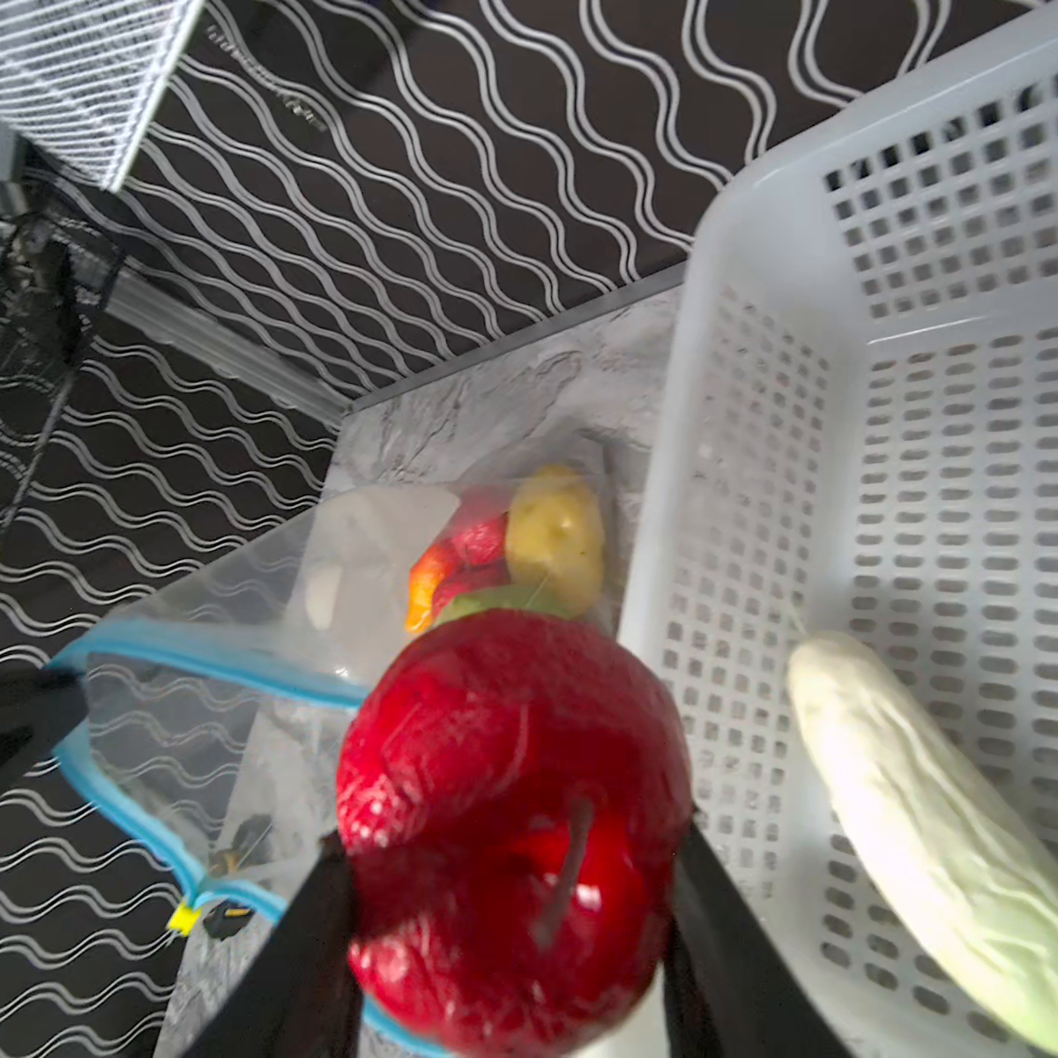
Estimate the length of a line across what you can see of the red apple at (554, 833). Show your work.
Physical span ≈ 4.7 cm
Endpoints: (339, 833), (684, 833)
Span in the image = 684 − 339 = 345 px
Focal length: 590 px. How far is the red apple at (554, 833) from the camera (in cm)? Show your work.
Distance from the camera = focal length × physical span / span in the image = 590 × 4.7 / 345 = 8.0 cm
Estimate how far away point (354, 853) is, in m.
0.08
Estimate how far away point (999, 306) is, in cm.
26.2
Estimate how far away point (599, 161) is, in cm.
40.5
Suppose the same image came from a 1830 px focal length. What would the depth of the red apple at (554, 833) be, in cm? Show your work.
Distance from the camera = focal length × physical span / span in the image = 1830 × 4.7 / 345 = 24.9 cm
